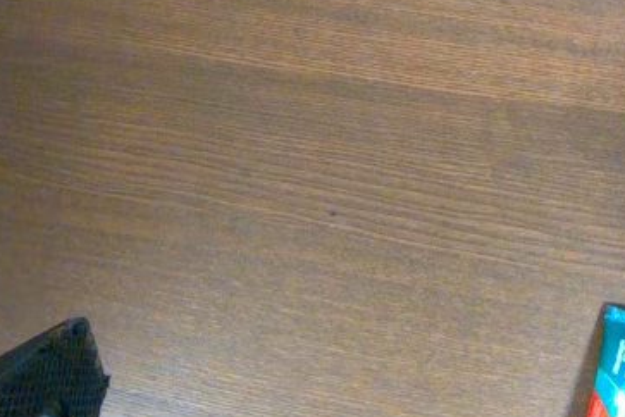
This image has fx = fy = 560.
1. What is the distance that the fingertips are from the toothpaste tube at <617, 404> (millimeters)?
290
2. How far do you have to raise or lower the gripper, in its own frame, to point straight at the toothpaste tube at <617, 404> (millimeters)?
203 down
